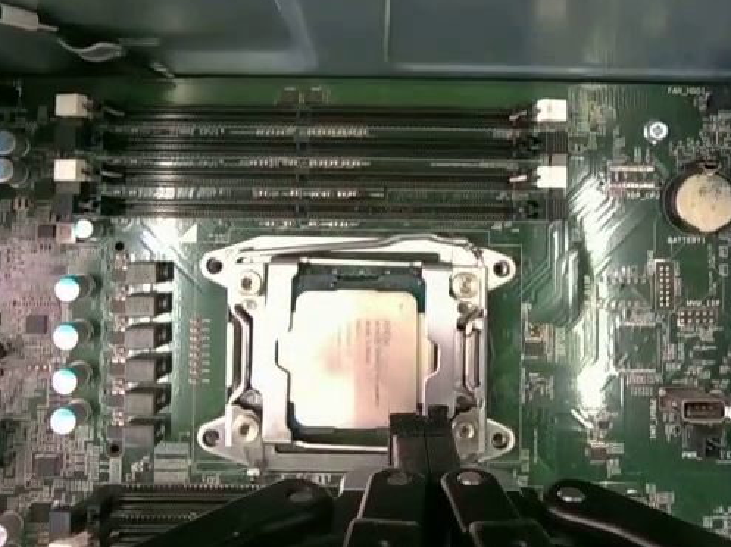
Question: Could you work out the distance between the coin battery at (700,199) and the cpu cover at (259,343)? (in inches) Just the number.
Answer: 6

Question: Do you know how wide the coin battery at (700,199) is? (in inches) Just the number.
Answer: 1

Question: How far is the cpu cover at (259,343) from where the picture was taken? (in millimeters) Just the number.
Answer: 185

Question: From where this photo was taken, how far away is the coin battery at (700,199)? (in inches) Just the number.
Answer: 7

